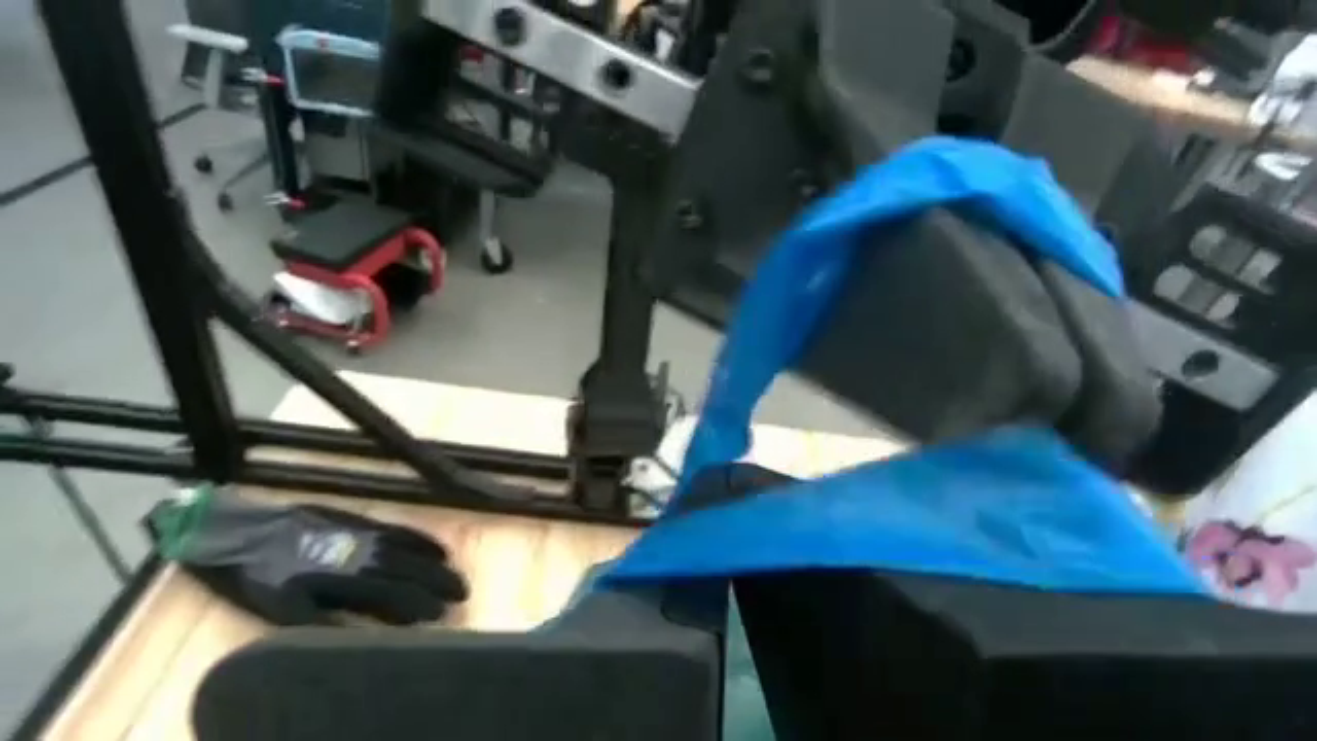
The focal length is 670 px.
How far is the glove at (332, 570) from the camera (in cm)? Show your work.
Physical span ≈ 25.4 cm
Opposite edges: (153, 541), (466, 593)
Span in the image = sqrt((466 - 153)^2 + (593 - 541)^2) = 317 px
Distance from the camera = focal length * physical span / span in the image = 670 * 25.4 / 317 = 53.7 cm
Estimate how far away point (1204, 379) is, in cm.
12.9
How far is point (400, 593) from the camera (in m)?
0.542
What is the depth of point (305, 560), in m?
0.546
